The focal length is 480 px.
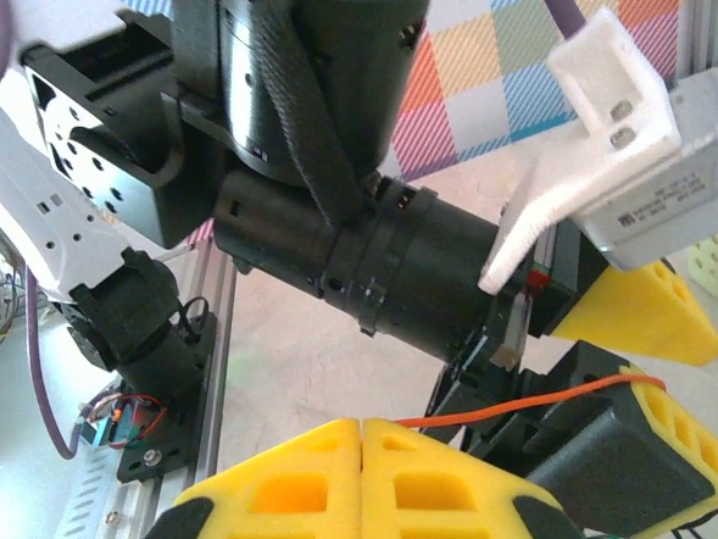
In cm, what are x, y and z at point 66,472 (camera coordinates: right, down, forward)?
(-26.3, 18.2, 42.5)

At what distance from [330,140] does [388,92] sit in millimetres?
21

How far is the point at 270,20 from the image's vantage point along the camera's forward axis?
0.112 meters

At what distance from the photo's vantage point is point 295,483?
0.237 ft

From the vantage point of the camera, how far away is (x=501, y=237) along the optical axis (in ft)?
0.502

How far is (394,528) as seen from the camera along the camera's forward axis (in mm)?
58

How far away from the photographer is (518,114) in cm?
70.8

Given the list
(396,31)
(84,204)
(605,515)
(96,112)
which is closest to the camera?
(396,31)

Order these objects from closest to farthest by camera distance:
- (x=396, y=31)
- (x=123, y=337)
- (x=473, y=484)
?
(x=473, y=484) < (x=396, y=31) < (x=123, y=337)

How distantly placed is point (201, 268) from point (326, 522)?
639 mm

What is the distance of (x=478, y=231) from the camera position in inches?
6.59

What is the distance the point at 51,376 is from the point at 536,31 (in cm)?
76.2

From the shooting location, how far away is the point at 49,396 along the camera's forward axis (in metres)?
0.528

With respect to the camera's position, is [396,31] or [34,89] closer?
[396,31]

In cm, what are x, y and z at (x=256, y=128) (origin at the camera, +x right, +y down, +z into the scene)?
(-3.0, -4.1, 13.8)

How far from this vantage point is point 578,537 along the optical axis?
0.184ft

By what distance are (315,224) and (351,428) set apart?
0.094 metres

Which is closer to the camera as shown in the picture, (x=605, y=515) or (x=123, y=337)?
(x=605, y=515)

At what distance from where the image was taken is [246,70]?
12.6cm

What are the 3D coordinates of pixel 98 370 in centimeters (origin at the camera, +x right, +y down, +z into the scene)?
(-29.6, 11.4, 53.8)

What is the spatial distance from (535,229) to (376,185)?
60mm

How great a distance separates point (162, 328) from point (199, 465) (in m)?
0.121

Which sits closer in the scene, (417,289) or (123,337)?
(417,289)
